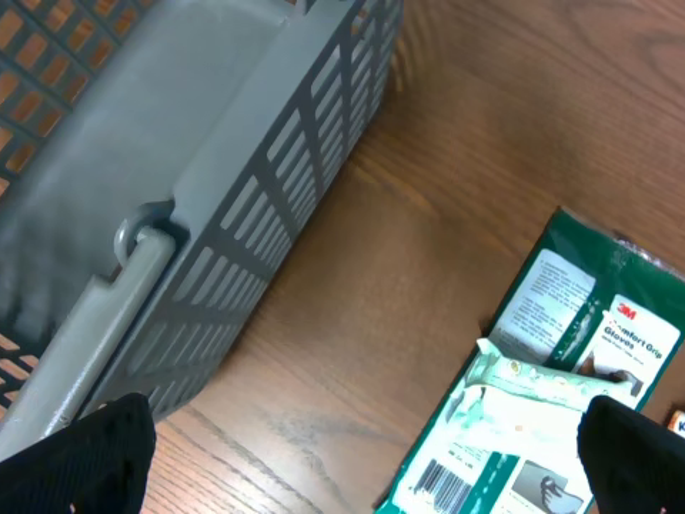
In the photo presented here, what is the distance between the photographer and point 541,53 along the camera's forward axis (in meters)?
0.435

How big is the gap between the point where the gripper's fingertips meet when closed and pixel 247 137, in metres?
0.090

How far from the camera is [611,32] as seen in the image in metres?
0.435

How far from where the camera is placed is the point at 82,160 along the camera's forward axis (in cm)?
41.8

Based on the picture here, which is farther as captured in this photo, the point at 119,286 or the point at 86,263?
the point at 86,263

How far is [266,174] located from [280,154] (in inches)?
0.50

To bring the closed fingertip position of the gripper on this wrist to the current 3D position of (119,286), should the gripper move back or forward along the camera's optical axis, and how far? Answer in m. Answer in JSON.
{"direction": "forward", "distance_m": 0.041}

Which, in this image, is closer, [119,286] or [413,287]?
[119,286]

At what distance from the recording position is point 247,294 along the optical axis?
30.7 centimetres

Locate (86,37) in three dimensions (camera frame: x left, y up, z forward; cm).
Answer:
(22.1, 18.9, 40.6)

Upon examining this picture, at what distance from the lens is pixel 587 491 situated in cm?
34.3

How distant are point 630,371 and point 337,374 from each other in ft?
0.779

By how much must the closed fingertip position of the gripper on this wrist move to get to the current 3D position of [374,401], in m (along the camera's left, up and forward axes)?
(-0.024, -0.086, 0.287)

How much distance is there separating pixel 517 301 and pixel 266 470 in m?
0.248

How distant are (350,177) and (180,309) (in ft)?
0.845

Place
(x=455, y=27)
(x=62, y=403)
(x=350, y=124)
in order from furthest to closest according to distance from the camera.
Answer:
1. (x=455, y=27)
2. (x=350, y=124)
3. (x=62, y=403)

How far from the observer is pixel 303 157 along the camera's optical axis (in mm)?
249

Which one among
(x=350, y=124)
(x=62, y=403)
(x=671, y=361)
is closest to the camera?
(x=62, y=403)

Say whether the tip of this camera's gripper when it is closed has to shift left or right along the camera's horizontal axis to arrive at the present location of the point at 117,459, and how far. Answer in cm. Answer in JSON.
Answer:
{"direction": "left", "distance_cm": 4.5}

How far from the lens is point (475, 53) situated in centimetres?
43.9

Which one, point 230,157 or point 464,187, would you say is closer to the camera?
point 230,157

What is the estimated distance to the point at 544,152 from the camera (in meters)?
0.415

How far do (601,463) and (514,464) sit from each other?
305 millimetres

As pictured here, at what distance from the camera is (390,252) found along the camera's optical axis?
40.6 centimetres

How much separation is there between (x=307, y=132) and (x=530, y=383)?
9.66 inches

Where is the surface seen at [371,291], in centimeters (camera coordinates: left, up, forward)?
(-2.6, -3.0, 40.0)

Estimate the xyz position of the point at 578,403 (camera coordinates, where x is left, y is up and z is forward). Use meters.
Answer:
(-0.176, -0.109, 0.336)
